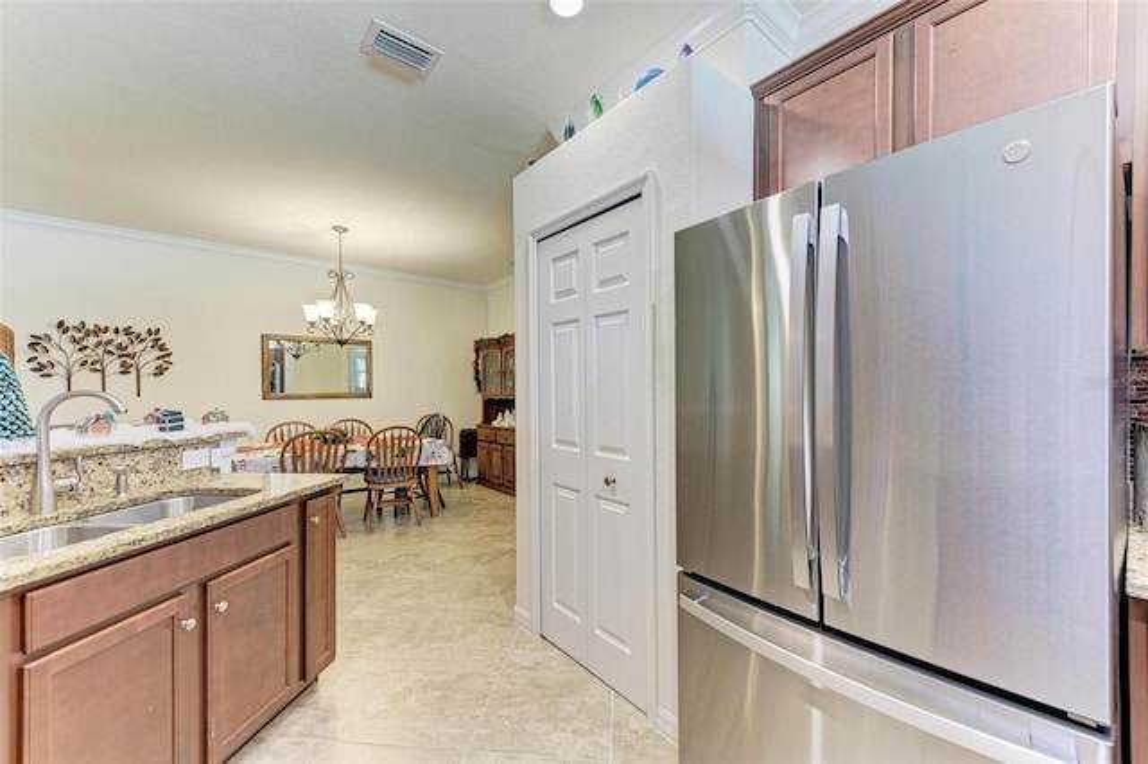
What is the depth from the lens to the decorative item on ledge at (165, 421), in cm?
210.4
